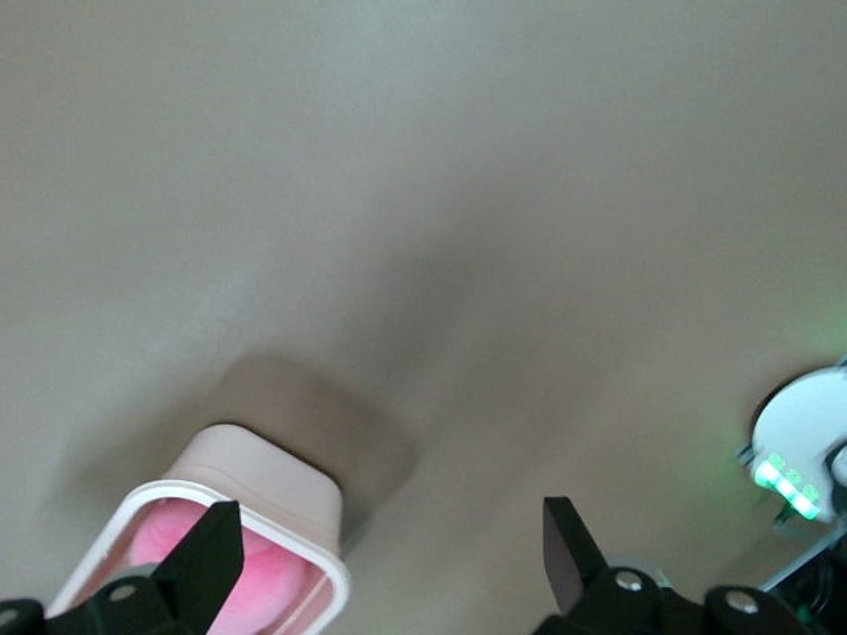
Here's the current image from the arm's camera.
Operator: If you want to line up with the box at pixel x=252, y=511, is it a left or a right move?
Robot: left
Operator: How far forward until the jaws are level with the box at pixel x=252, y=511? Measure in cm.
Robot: 29.9 cm
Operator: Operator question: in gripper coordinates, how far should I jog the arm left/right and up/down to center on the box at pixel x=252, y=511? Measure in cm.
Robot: left by 15.0 cm; down by 15.5 cm
